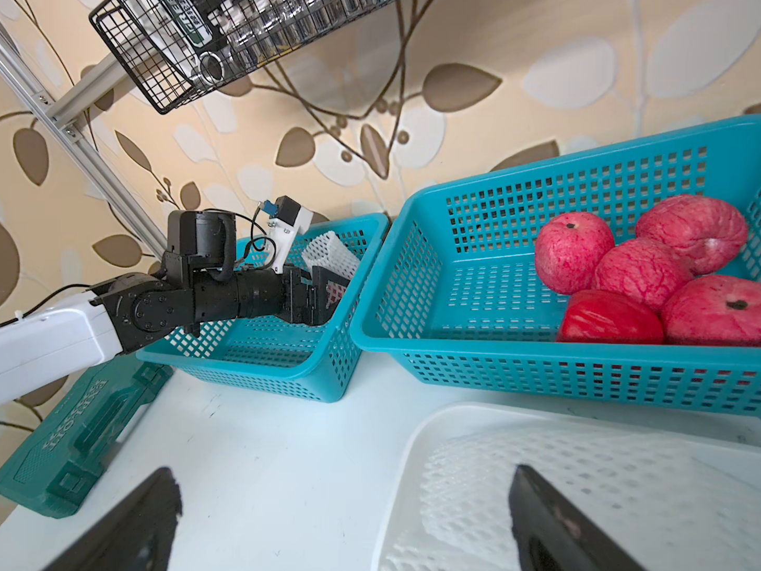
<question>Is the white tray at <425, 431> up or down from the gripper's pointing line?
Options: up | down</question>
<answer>down</answer>
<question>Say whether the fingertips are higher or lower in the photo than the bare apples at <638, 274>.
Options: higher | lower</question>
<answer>lower</answer>
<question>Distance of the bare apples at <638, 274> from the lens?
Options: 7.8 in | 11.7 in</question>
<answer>11.7 in</answer>
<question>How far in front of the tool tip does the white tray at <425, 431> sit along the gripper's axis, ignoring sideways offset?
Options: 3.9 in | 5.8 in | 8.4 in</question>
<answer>5.8 in</answer>
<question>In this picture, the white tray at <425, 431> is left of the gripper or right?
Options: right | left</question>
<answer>right</answer>
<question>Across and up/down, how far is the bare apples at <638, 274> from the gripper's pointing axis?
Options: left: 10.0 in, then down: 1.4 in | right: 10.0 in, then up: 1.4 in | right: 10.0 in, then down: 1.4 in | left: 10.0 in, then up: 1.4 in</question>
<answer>right: 10.0 in, then down: 1.4 in</answer>
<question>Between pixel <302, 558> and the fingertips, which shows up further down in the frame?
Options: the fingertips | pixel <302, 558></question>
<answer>pixel <302, 558></answer>
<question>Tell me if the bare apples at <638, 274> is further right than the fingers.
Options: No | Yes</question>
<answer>Yes</answer>
